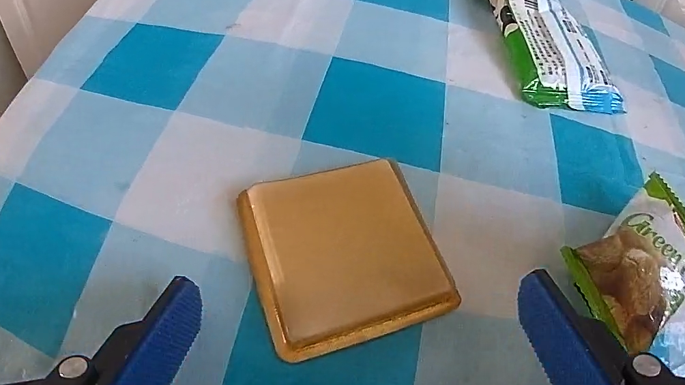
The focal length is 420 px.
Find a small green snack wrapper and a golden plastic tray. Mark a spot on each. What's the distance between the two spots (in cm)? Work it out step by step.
Small green snack wrapper: at (632, 276), depth ≈ 12.5 cm
Golden plastic tray: at (344, 258), depth ≈ 12.8 cm
Difference across the image ≈ 10.5 cm
Depth difference = 12.8 − 12.5 = 0.3 cm
Distance = √(difference across the image² + depth difference²) = √(10.5² + 0.3²) = 10.5 cm
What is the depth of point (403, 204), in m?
0.143
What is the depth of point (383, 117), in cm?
17.9
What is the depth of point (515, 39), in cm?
21.5
